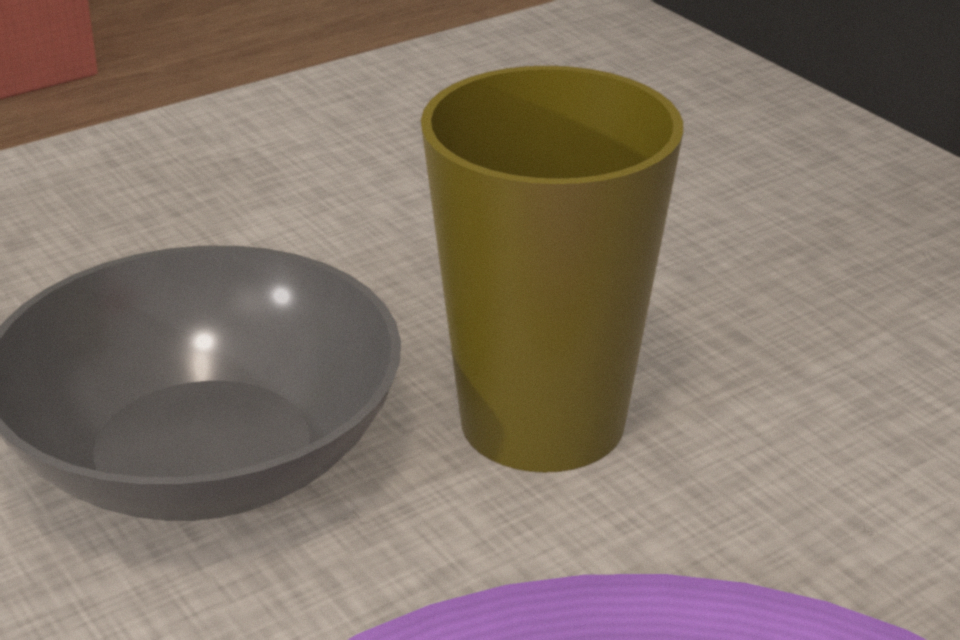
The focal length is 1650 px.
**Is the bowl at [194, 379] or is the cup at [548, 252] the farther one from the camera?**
the bowl

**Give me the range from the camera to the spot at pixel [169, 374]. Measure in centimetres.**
54.5 cm

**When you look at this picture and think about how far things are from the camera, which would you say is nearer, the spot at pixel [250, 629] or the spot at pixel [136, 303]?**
the spot at pixel [250, 629]

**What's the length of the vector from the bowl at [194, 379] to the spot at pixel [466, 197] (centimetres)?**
13.7 cm

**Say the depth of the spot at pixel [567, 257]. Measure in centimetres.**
46.0 cm

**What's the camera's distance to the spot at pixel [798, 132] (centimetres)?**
70.8 cm

